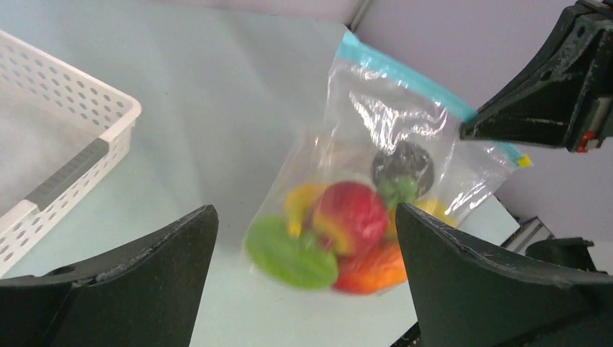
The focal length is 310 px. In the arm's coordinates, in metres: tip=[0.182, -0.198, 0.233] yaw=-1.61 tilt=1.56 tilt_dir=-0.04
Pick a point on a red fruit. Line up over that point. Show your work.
Red fruit: at (350, 212)
Going straight down, the gripper lands at: (214, 327)
Gap right in the image ≈ 0.079 m
Gap up in the image ≈ 0.070 m
Image right, in the arm's axes = (cos(yaw), sin(yaw)) = (cos(-1.61), sin(-1.61)) = (-0.039, -0.999)
Image up, in the arm's axes = (-sin(yaw), cos(yaw)) = (0.999, -0.039)
Move = gap right × image right + gap up × image up = 0.079 × (-0.039, -0.999) + 0.070 × (0.999, -0.039) = (0.067, -0.082) m
Target = tip + move = (0.182, -0.198) + (0.067, -0.082) = (0.249, -0.280) m
Length of the move = √(0.067² + (-0.082)²) = 0.106 m
Lined up before the move (within 0.02 m)? 0.106 ≥ 0.02, so no
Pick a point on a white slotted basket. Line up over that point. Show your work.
White slotted basket: at (41, 81)
Going straight down, the gripper lands at: (214, 327)
Gap right in the image ≈ -0.241 m
Gap up in the image ≈ 0.216 m
Image right, in the arm's axes = (cos(yaw), sin(yaw)) = (cos(-1.61), sin(-1.61)) = (-0.039, -0.999)
Image up, in the arm's axes = (-sin(yaw), cos(yaw)) = (0.999, -0.039)
Move = gap right × image right + gap up × image up = -0.241 × (-0.039, -0.999) + 0.216 × (0.999, -0.039) = (0.225, 0.232) m
Target = tip + move = (0.182, -0.198) + (0.225, 0.232) = (0.407, 0.034) m
Length of the move = √(0.225² + 0.232²) = 0.323 m
Lined up before the move (within 0.02 m)? 0.323 ≥ 0.02, so no
